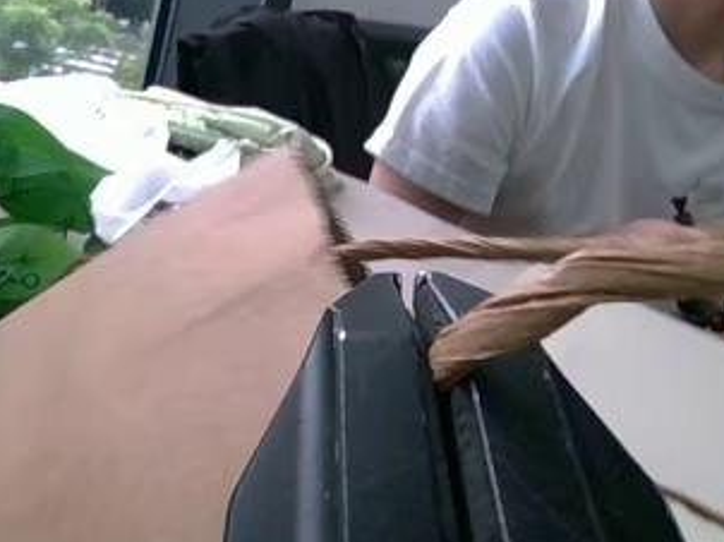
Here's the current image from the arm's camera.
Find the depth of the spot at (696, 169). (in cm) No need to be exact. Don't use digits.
ninety centimetres
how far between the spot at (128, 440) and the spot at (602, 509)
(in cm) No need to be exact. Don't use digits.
ten centimetres
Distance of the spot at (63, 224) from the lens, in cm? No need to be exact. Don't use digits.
forty-five centimetres
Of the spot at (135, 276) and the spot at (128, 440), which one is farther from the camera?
the spot at (135, 276)
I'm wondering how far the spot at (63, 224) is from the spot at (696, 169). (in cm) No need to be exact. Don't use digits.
sixty-five centimetres
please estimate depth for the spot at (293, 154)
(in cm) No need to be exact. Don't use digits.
seventeen centimetres
